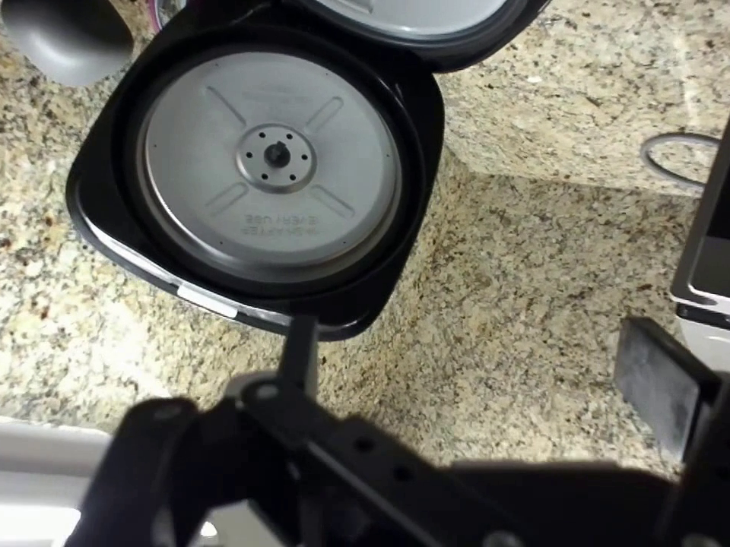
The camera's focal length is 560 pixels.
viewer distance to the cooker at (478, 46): 40 centimeters
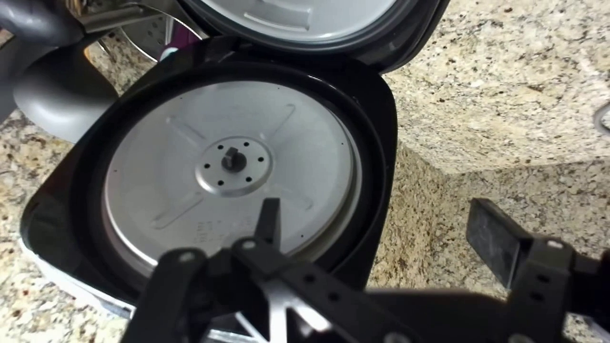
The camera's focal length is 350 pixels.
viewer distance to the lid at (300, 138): 27 centimeters
